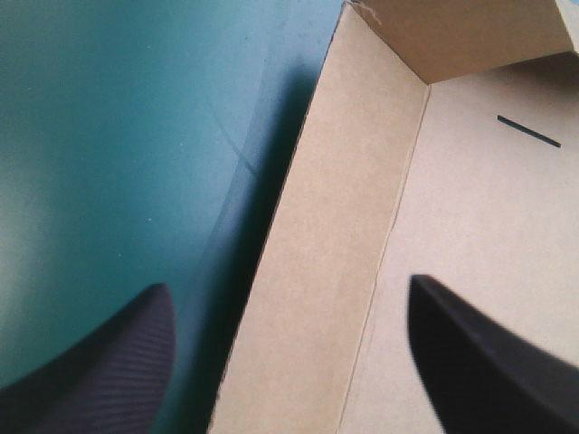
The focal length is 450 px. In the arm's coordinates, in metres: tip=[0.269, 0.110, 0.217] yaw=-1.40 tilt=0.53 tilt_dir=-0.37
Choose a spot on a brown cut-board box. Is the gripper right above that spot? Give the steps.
Brown cut-board box: pixel (480, 236)
Where the gripper would land: (215, 270)
Error right in the image ≈ 0.189 m
Error up in the image ≈ 0.015 m
Image right, in the arm's axes = (cos(yaw), sin(yaw)) = (cos(-1.40), sin(-1.40)) = (0.170, -0.985)
Image up, in the arm's axes = (-sin(yaw), cos(yaw)) = (0.985, 0.170)
Move = error right * image right + error up * image up = 0.189 * (0.170, -0.985) + 0.015 * (0.985, 0.170) = (0.047, -0.184) m
Target = tip + move = (0.269, 0.110) + (0.047, -0.184) = (0.316, -0.074) m
Length of the move = sqrt(0.047^2 + (-0.184)^2) = 0.190 m
Lined up (within 0.02 m)? 0.190 >= 0.02, so no
